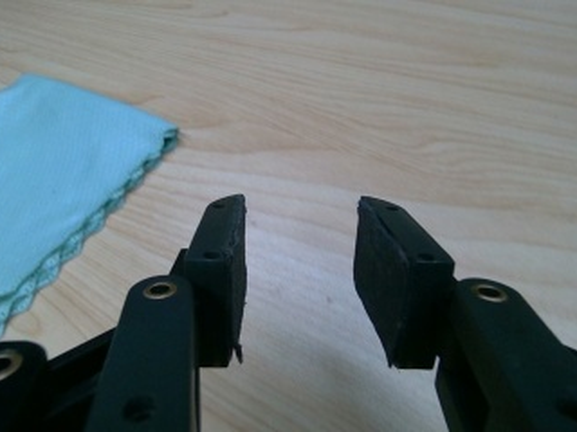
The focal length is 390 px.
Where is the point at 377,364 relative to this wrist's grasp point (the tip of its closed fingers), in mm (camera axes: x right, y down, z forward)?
(26, 40, 17)

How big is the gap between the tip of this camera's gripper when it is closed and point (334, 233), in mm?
50

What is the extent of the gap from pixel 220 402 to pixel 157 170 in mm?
111

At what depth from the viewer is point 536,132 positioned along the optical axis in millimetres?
187

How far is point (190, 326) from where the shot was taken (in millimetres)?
62

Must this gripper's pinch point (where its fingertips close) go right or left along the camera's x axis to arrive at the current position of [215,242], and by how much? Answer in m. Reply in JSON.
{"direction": "left", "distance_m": 0.018}

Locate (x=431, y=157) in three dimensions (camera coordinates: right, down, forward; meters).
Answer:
(0.065, -0.027, 0.181)

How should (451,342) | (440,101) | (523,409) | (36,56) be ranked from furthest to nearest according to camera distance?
(36,56), (440,101), (451,342), (523,409)

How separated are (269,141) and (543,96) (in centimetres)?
13.9

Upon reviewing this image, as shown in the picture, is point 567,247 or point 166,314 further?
point 567,247

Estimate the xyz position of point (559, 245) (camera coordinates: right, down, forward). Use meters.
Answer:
(0.102, 0.011, 0.151)

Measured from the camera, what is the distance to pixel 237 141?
0.20 metres

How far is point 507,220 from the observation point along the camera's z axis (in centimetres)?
15.9

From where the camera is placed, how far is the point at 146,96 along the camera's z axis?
22.3 cm

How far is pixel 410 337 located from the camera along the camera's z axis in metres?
0.07

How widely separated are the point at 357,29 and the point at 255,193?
144 millimetres

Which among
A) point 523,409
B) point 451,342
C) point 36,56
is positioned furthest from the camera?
point 36,56

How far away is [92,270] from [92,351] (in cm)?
10.2

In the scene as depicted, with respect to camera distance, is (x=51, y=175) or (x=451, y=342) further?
(x=51, y=175)

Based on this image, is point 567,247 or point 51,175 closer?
point 567,247

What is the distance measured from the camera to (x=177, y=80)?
0.23m

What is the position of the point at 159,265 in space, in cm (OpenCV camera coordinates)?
(-5.2, 2.0, 15.6)

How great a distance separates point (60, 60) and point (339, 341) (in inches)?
10.06

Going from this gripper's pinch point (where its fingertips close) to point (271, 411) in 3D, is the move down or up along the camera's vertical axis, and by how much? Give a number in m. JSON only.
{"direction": "down", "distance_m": 0.053}

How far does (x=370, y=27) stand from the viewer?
0.819 feet

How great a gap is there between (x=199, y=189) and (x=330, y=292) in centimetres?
7.7

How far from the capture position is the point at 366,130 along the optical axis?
0.19 metres
